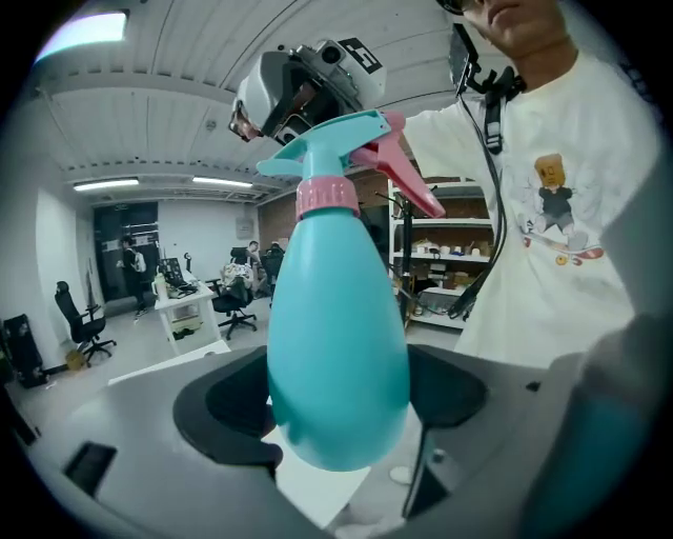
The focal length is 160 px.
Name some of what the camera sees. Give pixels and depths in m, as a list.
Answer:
- bottle [337, 338]: 0.056 m
- pink collar [327, 195]: 0.072 m

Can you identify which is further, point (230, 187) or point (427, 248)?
point (230, 187)

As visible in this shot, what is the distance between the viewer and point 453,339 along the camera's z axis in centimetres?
187.8

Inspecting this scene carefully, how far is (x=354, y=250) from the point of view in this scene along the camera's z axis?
68 millimetres

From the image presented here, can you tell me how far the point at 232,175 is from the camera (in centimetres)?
309.5

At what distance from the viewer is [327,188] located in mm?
72

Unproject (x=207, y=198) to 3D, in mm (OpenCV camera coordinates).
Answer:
(-3827, -2135, 3751)

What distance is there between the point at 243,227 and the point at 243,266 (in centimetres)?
371.9

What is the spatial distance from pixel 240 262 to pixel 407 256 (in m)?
2.459

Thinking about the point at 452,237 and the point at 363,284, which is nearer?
the point at 363,284

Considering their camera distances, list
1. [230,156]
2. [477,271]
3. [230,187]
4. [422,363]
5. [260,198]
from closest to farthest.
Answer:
[422,363] → [477,271] → [230,156] → [230,187] → [260,198]

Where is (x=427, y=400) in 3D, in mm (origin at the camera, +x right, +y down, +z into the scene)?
(43, 62, 56)

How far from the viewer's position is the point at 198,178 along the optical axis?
7.389ft

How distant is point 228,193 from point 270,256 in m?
3.149

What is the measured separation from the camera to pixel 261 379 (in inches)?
2.46

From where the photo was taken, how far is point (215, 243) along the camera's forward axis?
426.0cm

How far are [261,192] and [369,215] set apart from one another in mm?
3627

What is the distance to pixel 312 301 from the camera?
0.060 meters
